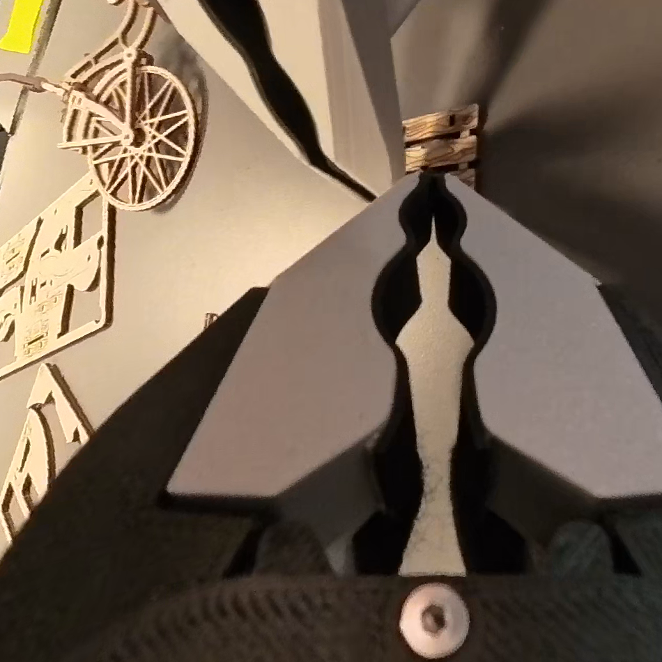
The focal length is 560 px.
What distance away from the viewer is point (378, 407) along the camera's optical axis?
0.077 meters

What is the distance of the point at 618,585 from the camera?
2.09 inches

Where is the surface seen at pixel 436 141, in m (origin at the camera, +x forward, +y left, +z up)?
(0.150, -0.030, 0.054)

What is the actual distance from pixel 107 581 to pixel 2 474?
357mm

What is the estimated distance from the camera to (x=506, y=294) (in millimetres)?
91

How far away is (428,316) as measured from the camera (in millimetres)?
153

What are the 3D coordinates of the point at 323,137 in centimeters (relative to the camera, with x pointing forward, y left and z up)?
(12.9, 0.1, 4.6)

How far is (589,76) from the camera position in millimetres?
118

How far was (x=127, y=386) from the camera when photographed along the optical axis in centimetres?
28.0

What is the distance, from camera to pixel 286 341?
3.51 inches

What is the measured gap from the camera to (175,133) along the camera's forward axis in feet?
0.857

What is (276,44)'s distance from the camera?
0.115 m

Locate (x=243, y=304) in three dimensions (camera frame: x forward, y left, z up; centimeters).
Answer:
(9.7, 1.3, 0.5)
